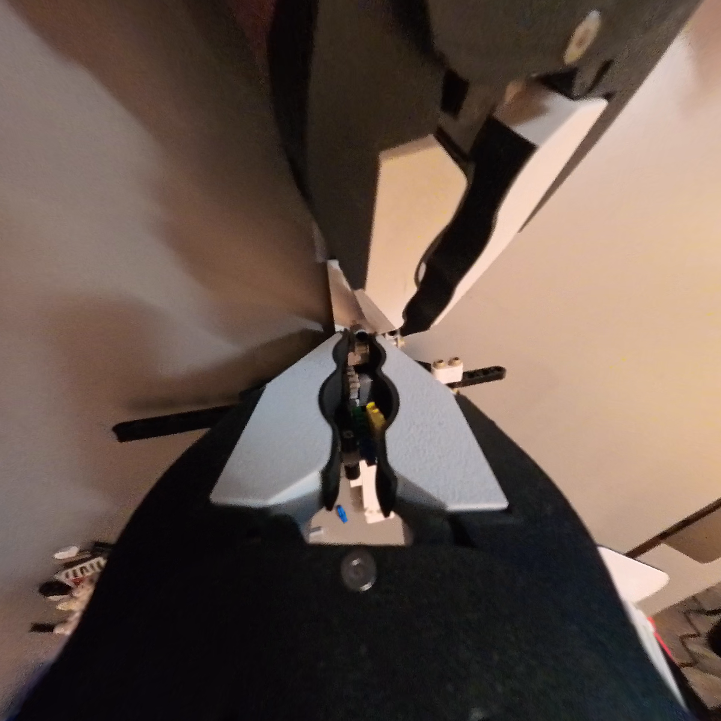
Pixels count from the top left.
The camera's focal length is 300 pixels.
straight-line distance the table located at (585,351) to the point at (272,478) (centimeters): 19.8
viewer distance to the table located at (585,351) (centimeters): 18.4
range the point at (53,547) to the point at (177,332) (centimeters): 22.3
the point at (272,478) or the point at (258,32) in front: point at (272,478)
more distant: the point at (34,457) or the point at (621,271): point at (34,457)
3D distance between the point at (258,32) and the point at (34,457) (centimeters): 25.9
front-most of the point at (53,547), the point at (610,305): point at (610,305)
